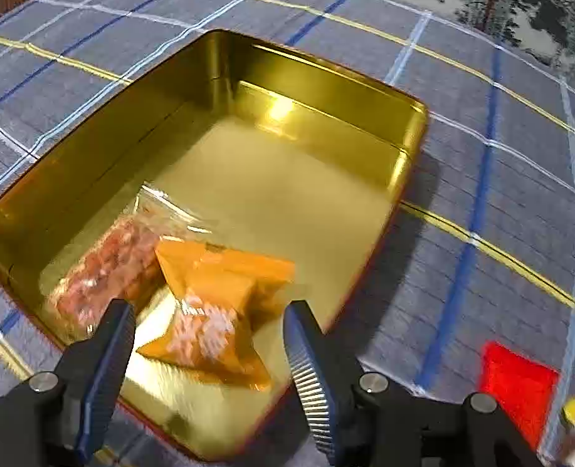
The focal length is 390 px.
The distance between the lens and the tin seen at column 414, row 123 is 23.7 centimetres.
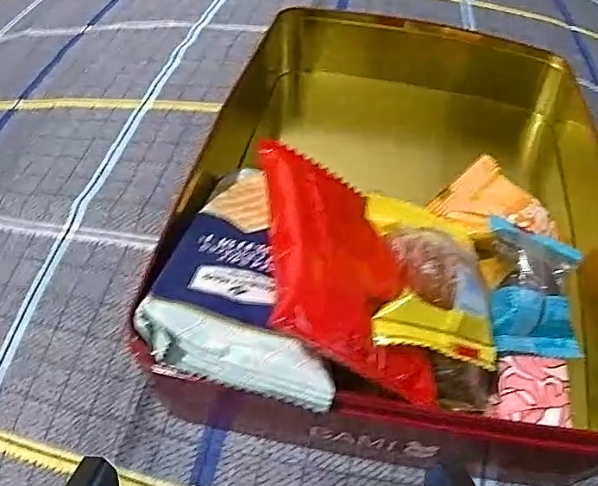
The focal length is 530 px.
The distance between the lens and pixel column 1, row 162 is 29.0 centimetres.
